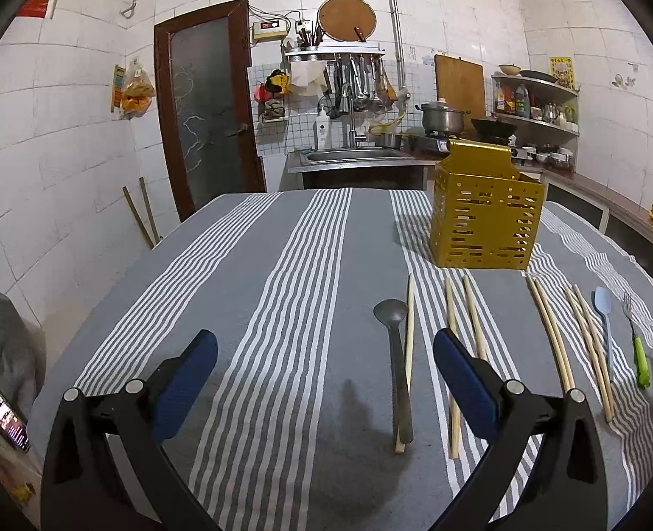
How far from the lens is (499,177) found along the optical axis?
1.041ft

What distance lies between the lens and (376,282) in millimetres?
310

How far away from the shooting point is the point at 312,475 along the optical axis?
130 millimetres

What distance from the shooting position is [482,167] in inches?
12.52

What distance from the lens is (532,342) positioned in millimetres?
198

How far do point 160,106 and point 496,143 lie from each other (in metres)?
2.14

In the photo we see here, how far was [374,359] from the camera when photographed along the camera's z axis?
0.705 ft

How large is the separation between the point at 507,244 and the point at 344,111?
4.380 feet

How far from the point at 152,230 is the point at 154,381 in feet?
6.25

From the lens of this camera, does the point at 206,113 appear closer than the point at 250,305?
No

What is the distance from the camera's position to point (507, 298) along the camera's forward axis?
0.854ft

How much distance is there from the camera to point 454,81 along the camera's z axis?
131.4cm

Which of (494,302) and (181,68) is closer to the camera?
(494,302)

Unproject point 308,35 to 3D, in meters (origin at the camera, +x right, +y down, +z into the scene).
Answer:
(-0.099, -1.346, 1.092)

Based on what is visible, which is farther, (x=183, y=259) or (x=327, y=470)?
(x=183, y=259)

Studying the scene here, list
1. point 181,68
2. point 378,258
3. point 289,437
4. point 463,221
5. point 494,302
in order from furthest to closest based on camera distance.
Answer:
point 181,68, point 378,258, point 463,221, point 494,302, point 289,437

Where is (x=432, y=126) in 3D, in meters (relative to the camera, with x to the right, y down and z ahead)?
(0.583, -0.753, 1.194)

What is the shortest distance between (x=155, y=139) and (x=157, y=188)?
349 millimetres

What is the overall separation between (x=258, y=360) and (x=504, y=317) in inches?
10.22

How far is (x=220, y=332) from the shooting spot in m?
0.25

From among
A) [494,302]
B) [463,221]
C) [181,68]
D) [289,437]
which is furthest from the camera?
[181,68]

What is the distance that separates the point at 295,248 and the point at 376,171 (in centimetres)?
90.6

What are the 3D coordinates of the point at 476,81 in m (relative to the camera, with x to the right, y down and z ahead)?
(1.094, -1.323, 1.307)
